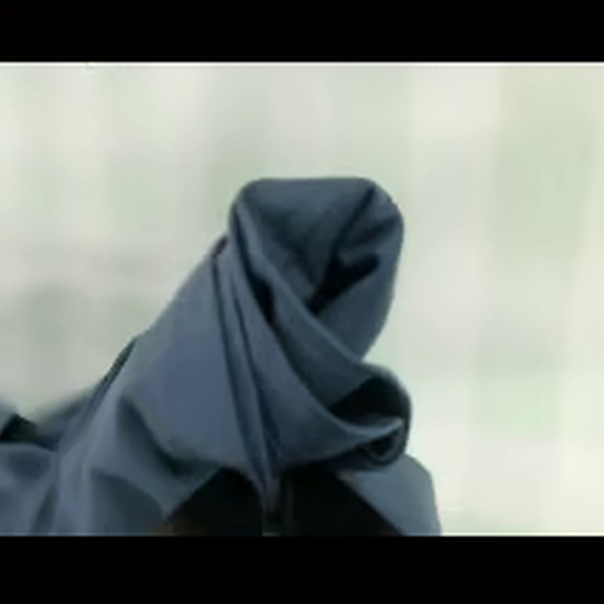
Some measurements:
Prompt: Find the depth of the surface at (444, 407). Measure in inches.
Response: 12.6

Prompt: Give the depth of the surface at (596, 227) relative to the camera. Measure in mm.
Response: 275

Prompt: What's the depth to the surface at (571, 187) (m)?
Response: 0.276

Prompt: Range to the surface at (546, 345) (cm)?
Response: 29.3

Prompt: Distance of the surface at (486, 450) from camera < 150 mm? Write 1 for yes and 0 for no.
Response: 0

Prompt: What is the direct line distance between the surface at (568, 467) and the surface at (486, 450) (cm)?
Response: 3.6

